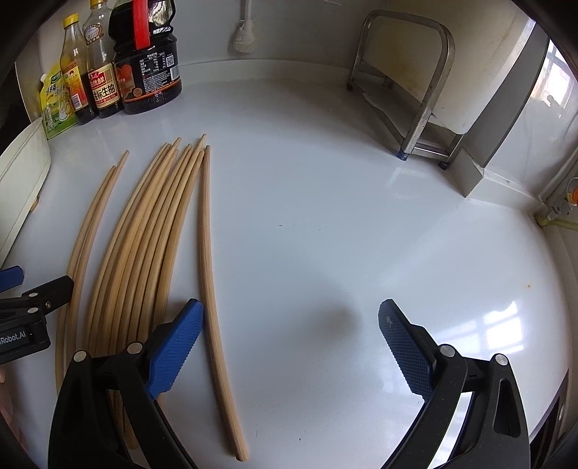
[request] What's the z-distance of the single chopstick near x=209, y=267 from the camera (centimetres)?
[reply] about 12.7 cm
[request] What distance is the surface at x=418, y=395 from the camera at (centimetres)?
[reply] about 9.8 cm
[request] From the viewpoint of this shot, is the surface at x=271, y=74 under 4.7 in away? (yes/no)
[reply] no
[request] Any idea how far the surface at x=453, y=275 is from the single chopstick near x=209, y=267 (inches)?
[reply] about 7.2 in
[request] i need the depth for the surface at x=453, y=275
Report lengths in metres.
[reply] about 0.144 m
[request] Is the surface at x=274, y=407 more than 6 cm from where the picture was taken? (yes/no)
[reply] yes
